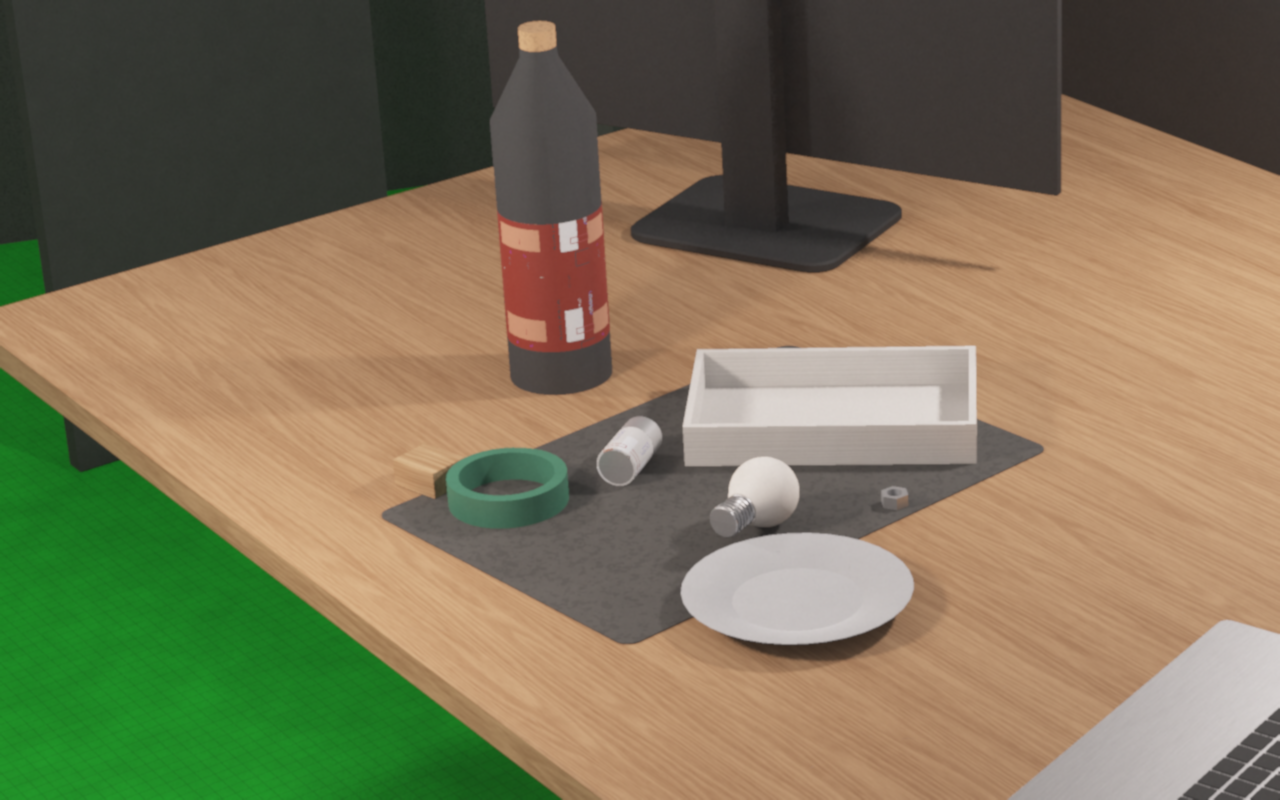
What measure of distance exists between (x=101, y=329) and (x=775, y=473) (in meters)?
0.75

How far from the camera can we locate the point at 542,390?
106.35 inches

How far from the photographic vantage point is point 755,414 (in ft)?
8.64

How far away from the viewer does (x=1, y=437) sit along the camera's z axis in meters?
4.36

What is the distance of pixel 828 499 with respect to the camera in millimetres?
2493

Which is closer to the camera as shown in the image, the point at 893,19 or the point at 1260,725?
the point at 1260,725

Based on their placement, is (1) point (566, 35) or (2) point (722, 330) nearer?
(2) point (722, 330)

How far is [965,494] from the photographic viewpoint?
98.07 inches

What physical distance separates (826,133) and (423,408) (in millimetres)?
499

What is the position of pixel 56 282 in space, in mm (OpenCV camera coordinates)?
(-753, -152, 4126)

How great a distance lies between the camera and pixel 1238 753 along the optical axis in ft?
6.89

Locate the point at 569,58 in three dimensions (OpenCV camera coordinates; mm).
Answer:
(-67, -327, 3058)

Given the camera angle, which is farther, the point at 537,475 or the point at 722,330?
the point at 722,330

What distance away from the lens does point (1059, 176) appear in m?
2.83

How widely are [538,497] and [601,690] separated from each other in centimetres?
26.8

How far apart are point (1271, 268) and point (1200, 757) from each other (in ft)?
2.83

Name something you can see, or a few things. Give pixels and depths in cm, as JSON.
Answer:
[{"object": "block", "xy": [424, 470], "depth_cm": 252.8}, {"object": "monitor", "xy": [810, 101], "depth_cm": 293.2}]

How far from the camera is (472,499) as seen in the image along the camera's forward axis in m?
2.48
